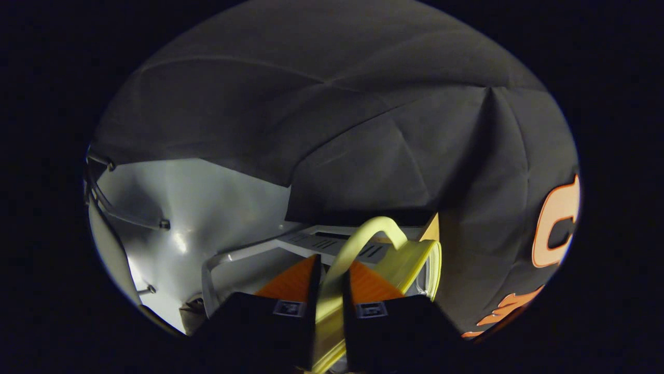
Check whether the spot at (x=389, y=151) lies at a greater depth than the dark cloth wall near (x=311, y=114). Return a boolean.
true
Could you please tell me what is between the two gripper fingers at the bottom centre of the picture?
A curved yellow loop or handle
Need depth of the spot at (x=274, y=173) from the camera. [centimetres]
Measured from the camera, the spot at (x=274, y=173) is 79 centimetres away.
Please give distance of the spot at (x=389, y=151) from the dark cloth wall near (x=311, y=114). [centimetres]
The distance from the spot at (x=389, y=151) to the dark cloth wall near (x=311, y=114) is 28 centimetres.
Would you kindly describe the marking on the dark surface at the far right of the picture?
It has large orange-toned lettering, including a rounded character with an outline.
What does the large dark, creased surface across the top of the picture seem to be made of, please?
It seems to be made of black fabric.
